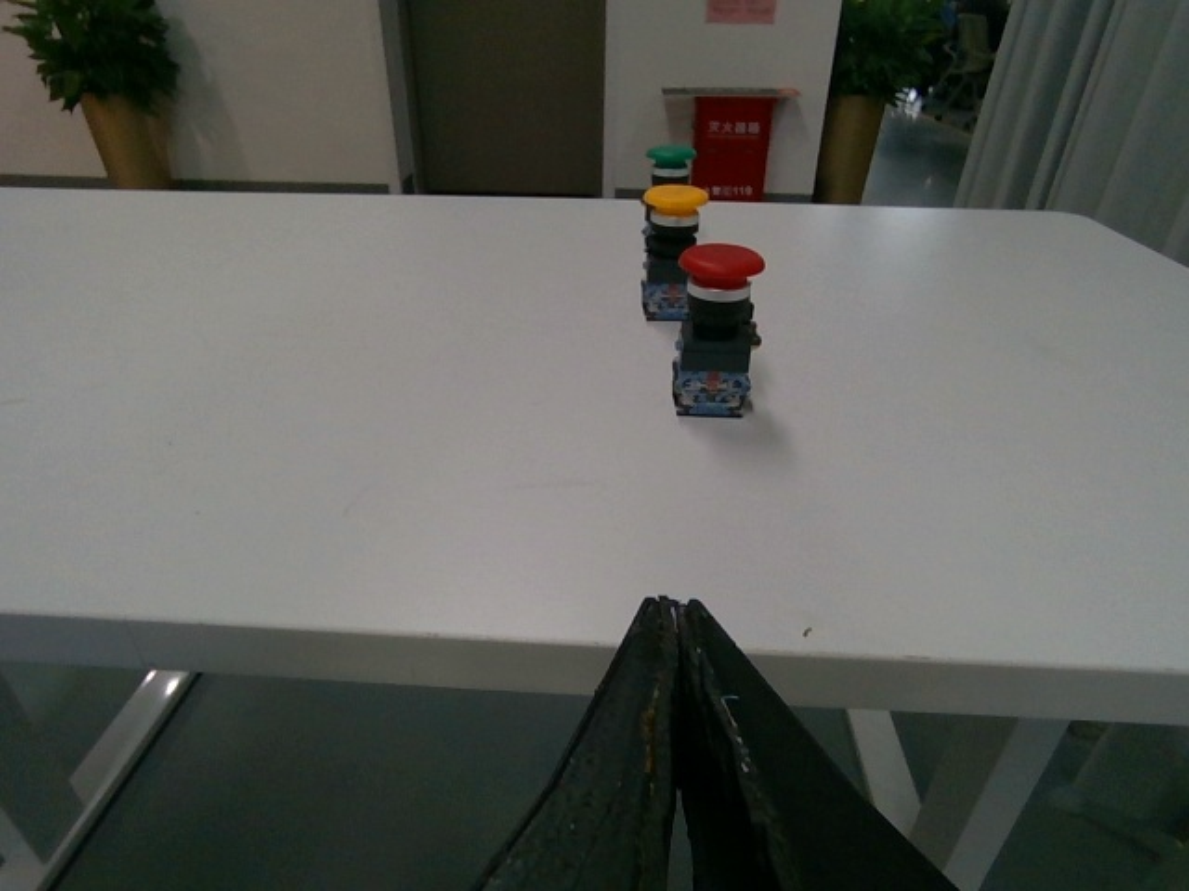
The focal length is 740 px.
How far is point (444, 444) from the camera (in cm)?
34.5
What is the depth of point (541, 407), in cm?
37.5
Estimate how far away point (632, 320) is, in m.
0.47
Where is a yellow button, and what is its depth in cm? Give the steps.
Position in the image: (666, 199)
Opposite edges: (645, 200), (706, 200)
Span in the image = 706 - 645 = 61 px
True span ≈ 3.6 cm
Depth = focal length × true span / span in the image = 740 × 3.6 / 61 = 43.7 cm
